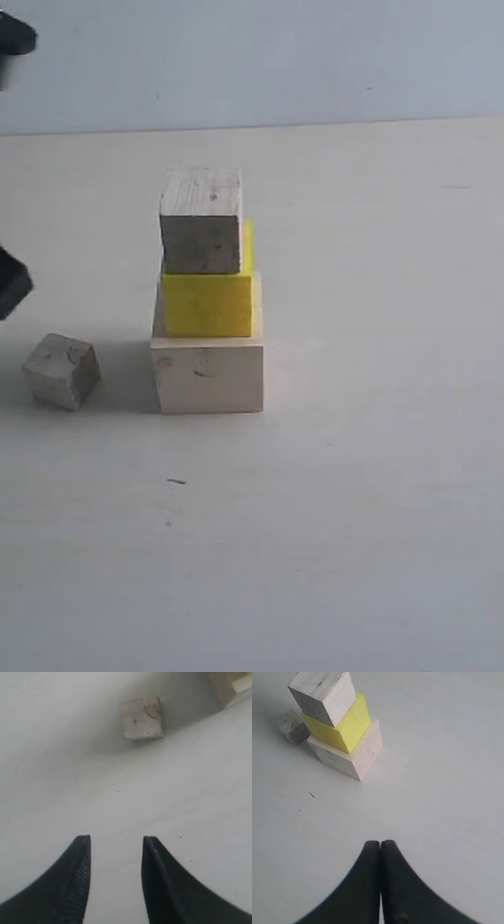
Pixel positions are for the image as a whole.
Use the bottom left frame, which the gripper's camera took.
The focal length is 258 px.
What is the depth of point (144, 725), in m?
0.268
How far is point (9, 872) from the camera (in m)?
0.381
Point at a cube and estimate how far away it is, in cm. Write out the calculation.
Location: (142, 718)
Endpoints: (121, 720), (162, 717)
Span in pixels = √((162 − 121)² + (720 − 717)²) = 41 px
Real span ≈ 4.2 cm
Distance from the camera = focal length × real span ÷ span in pixels = 258 × 4.2 ÷ 41 = 26.4 cm
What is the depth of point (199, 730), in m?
0.291
